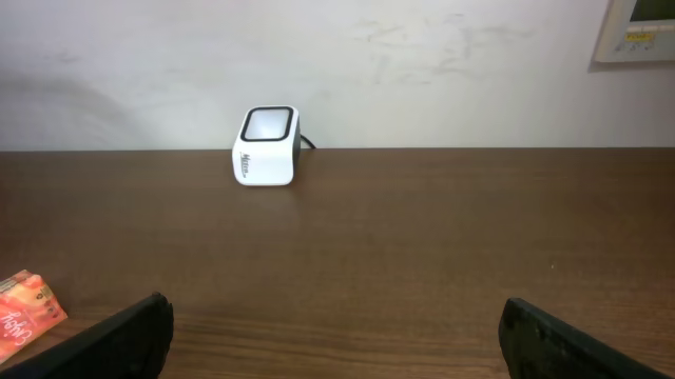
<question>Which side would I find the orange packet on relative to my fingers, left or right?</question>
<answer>left</answer>
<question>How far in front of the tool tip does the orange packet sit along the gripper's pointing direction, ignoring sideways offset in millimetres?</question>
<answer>141 millimetres</answer>
